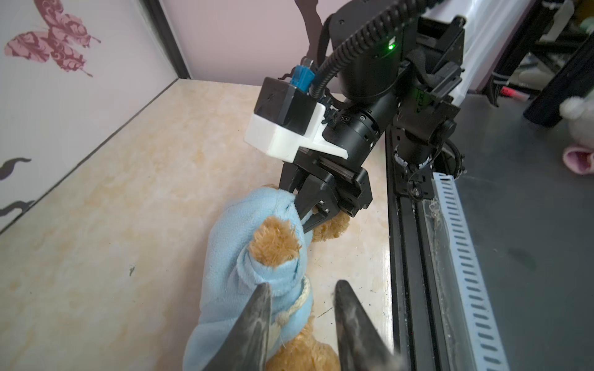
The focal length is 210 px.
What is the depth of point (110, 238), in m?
0.38
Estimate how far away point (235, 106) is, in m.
0.62
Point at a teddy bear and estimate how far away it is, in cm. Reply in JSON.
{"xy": [258, 241], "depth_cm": 13.6}
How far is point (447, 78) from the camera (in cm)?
21.2
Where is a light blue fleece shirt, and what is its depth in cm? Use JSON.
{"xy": [234, 273], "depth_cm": 15.3}
